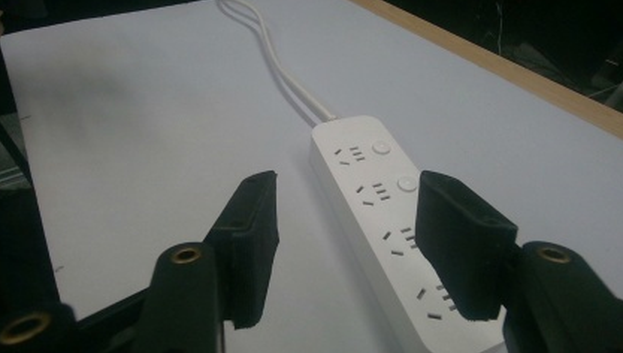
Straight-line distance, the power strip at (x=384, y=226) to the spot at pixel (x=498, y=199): 13.0 cm.
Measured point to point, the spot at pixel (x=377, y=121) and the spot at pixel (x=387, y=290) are 15.3 cm apart.
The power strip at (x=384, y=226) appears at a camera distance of 21.9 cm.
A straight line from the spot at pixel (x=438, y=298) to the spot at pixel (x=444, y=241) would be 12.1 cm long.
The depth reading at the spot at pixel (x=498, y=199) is 28.1 cm.
